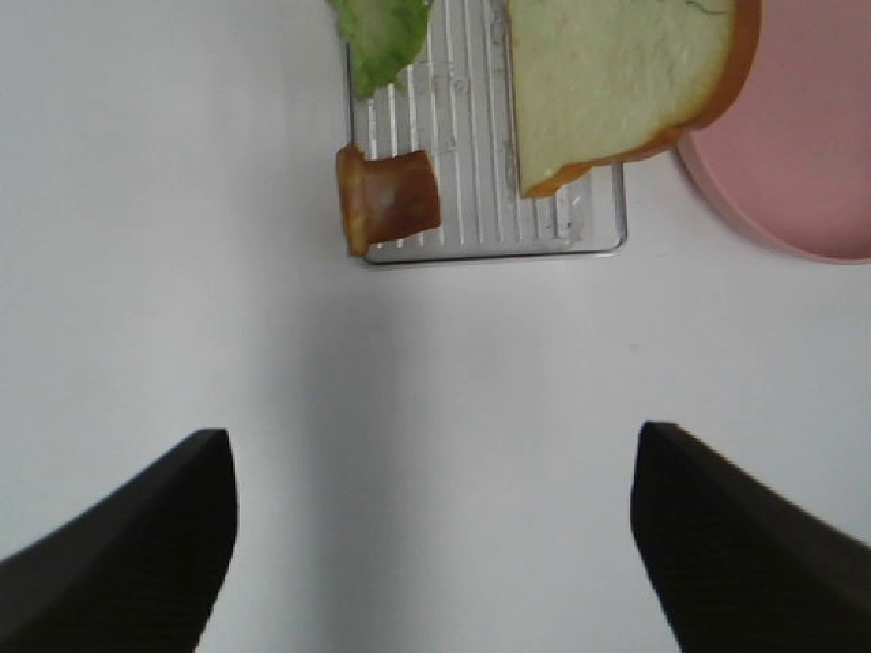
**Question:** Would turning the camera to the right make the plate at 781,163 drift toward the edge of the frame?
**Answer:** no

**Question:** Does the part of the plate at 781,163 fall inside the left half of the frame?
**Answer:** no

